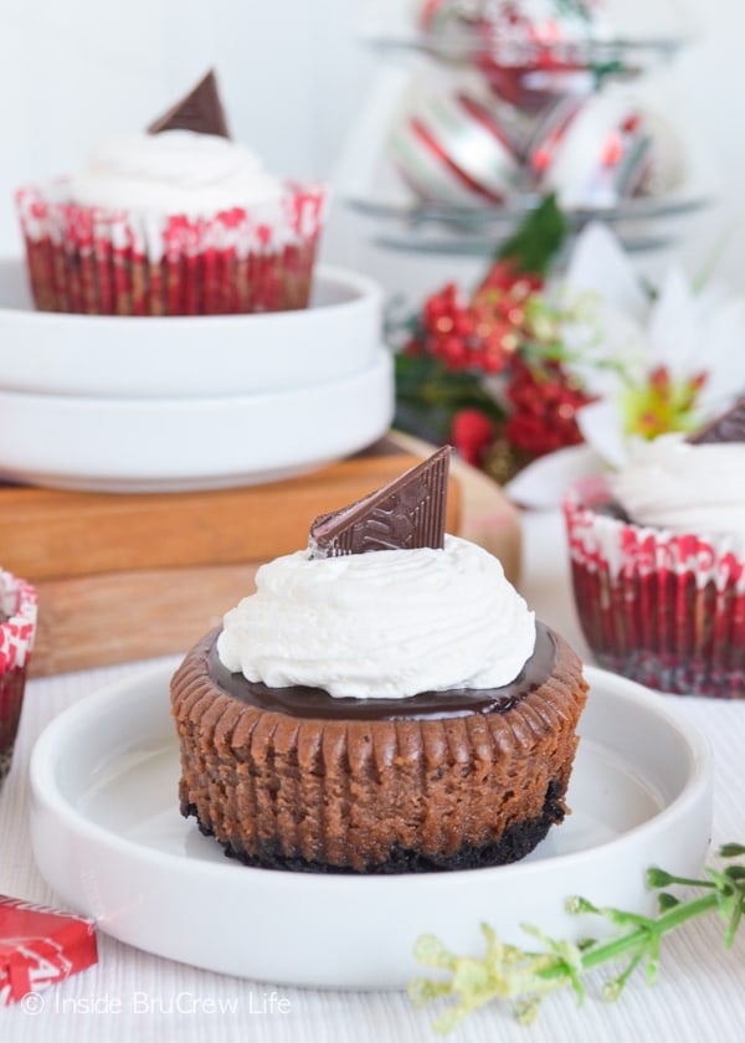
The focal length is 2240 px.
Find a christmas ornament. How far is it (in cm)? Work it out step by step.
Position in the image: (455, 152)
Endpoints: (399, 119), (518, 186)
Size in pixels = sqrt((518 - 399)^2 + (186 - 119)^2) = 137 px
True size ≈ 4.2 cm
Depth = focal length * true size / size in pixels = 2240 * 4.2 / 137 = 68.7 cm
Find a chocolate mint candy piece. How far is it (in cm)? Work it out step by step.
Position in the image: (389, 514)
Endpoints: (311, 553), (446, 487)
Size in pixels = sqrt((446 - 311)^2 + (553 - 487)^2) = 150 px
True size ≈ 2.6 cm
Depth = focal length * true size / size in pixels = 2240 * 2.6 / 150 = 38.8 cm
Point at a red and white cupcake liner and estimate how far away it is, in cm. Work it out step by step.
Position in the image: (170, 256)
Endpoints: (26, 256), (314, 256)
Size in pixels = 314 - 26 = 288 px
True size ≈ 6.6 cm
Depth = focal length * true size / size in pixels = 2240 * 6.6 / 288 = 51.3 cm
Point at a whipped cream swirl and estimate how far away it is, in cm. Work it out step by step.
Position in the image: (381, 622)
Endpoints: (222, 630), (533, 617)
Size in pixels = sqrt((533 - 222)^2 + (630 - 617)^2) = 311 px
True size ≈ 5.2 cm
Depth = focal length * true size / size in pixels = 2240 * 5.2 / 311 = 37.5 cm
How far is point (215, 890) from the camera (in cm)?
35.5
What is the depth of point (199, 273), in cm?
50.8
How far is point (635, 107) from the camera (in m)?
0.69
